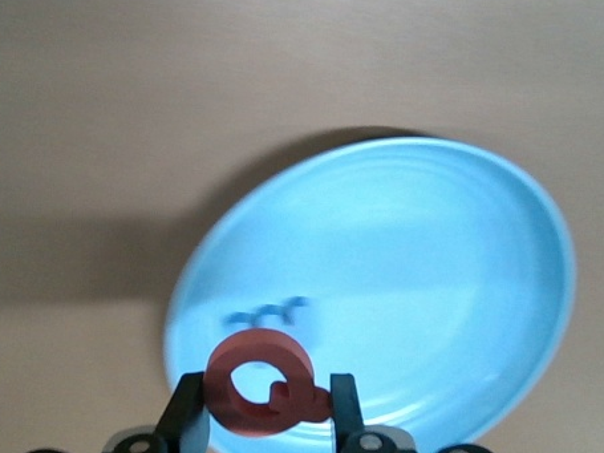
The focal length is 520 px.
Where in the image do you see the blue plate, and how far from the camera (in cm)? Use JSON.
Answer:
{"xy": [406, 290], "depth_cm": 26.2}

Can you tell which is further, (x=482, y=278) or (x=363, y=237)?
(x=482, y=278)

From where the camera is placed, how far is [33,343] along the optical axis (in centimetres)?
23.6

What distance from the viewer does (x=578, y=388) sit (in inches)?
12.83

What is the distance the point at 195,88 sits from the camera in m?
0.20

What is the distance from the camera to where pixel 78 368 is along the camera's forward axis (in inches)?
9.72

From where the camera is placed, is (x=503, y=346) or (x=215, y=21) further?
(x=503, y=346)

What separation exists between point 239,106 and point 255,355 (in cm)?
10.6

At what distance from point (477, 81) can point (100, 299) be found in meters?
0.20

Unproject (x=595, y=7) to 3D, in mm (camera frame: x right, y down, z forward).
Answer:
(128, -96, 220)

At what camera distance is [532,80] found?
0.23 meters

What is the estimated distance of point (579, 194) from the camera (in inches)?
10.28

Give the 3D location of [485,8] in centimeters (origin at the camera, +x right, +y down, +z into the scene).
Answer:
(7.7, -9.1, 21.1)

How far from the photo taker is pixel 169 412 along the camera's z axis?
13.4 cm

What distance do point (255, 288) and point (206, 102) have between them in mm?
89

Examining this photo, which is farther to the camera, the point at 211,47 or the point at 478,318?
the point at 478,318

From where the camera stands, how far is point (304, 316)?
24.6cm

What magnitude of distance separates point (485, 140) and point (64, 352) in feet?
0.72
